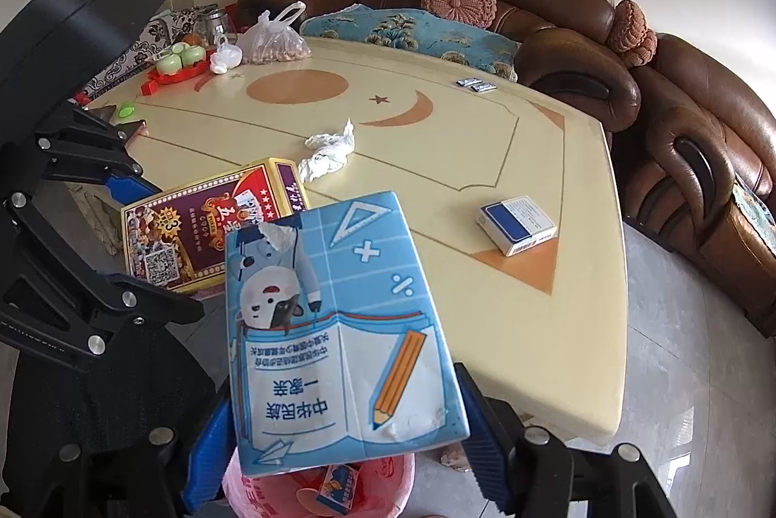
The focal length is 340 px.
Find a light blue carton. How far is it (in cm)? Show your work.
Position in the image: (339, 345)
Edge pixels: (228, 355), (437, 315)
Size in pixels = √((437 − 228)² + (355 − 315)²) = 213 px
Physical size ≈ 6.2 cm
Depth = focal length × physical size / size in pixels = 340 × 6.2 / 213 = 9.9 cm
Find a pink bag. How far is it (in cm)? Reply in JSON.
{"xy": [320, 512], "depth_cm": 50.6}
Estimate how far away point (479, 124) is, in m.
0.53
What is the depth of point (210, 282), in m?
0.15
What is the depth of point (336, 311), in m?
0.10
